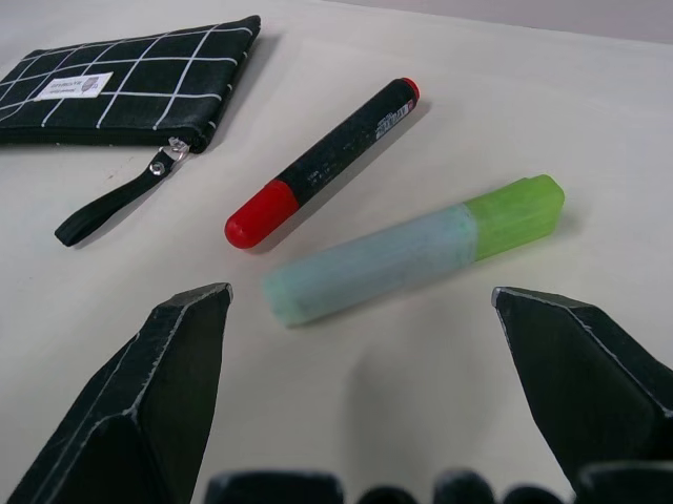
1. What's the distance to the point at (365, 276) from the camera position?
15.0 centimeters.
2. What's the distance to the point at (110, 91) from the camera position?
26.2 centimeters.
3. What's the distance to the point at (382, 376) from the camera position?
15.0 centimeters.
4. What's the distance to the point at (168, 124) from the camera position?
23.5 centimeters.
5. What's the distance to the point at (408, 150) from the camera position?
21.4 centimeters.
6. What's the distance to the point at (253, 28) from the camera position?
28.6 centimeters.
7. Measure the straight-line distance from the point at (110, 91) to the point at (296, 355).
21.6 centimeters.
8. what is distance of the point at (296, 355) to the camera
16.0 centimeters.
